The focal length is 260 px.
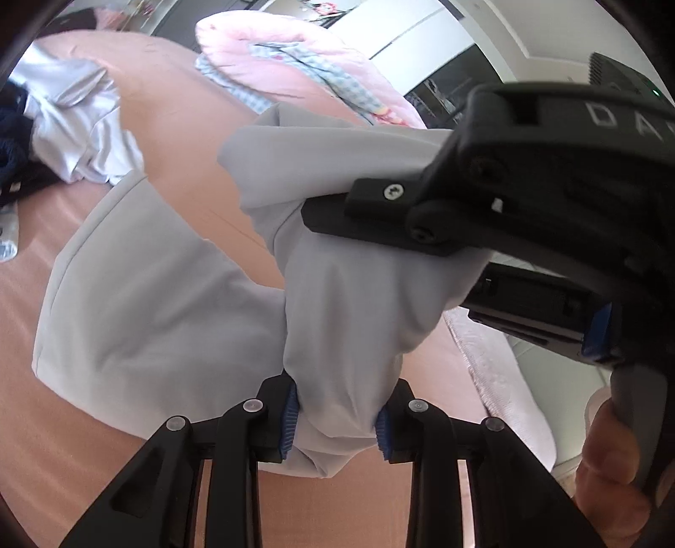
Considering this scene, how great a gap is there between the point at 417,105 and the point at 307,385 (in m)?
2.218

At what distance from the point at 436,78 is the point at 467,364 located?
2.028 metres

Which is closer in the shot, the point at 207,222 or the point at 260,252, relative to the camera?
the point at 207,222

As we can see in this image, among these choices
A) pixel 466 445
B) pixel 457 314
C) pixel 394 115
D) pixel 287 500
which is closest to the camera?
pixel 466 445

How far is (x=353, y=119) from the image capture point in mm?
551

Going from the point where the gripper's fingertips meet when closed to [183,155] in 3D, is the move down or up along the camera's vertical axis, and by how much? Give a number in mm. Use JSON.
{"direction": "up", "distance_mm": 210}

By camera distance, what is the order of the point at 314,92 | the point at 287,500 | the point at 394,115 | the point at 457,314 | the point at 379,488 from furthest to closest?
the point at 457,314, the point at 394,115, the point at 314,92, the point at 379,488, the point at 287,500

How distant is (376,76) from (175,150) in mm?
565

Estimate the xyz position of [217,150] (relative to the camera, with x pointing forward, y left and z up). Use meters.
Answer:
(0.339, 0.183, 0.217)

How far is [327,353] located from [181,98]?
57.0 cm

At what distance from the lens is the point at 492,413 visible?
470 mm

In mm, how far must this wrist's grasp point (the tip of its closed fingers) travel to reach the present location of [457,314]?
714

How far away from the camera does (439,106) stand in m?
1.570

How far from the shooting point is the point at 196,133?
0.323 m

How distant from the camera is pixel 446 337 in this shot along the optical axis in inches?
24.68

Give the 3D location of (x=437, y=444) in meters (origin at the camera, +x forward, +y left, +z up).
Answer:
(0.058, -0.028, -0.043)

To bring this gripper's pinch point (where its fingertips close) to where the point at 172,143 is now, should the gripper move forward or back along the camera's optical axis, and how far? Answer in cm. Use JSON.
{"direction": "forward", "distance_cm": 13.2}

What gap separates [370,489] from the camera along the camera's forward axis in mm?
178

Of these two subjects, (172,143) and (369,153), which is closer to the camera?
(369,153)

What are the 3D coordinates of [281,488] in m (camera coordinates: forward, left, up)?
(0.134, 0.035, -0.134)

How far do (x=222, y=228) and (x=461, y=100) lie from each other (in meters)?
2.246

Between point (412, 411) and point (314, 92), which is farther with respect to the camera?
point (314, 92)

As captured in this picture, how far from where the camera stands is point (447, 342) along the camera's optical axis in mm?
607

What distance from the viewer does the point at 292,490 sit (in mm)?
137

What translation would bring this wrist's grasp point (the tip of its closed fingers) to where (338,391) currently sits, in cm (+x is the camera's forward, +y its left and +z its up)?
(-3.9, -0.2, -0.4)

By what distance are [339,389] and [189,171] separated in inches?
12.09

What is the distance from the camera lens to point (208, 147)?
12.82 inches
